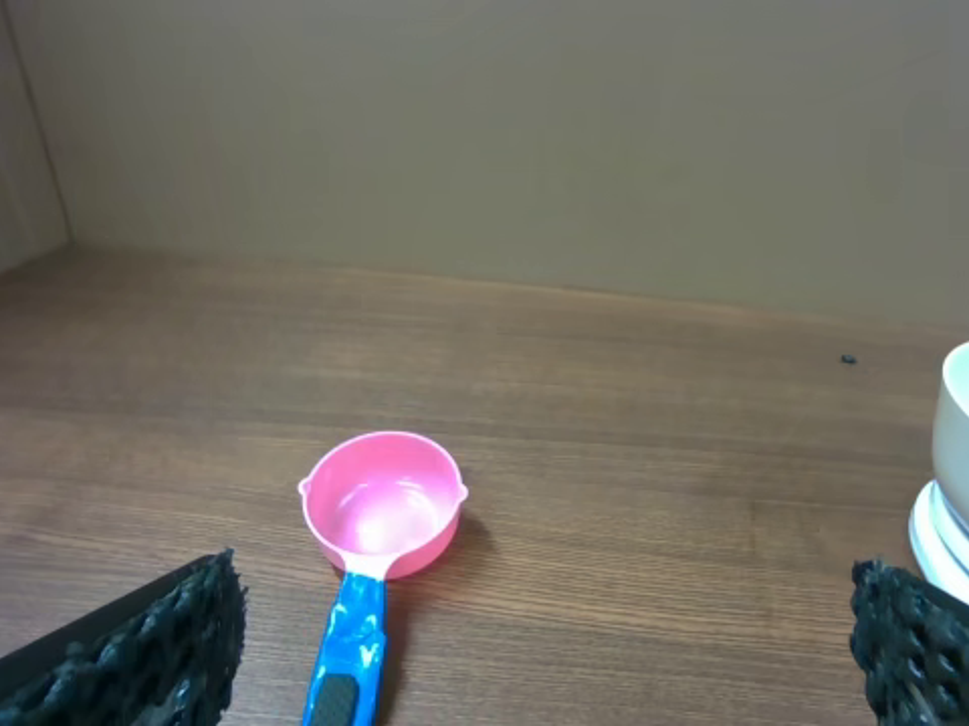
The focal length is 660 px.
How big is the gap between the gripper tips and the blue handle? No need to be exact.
Close to 192 millimetres.

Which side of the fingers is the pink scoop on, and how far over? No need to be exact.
About 89 millimetres to the left, I think.

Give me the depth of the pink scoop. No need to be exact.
Its depth is about 328 millimetres.

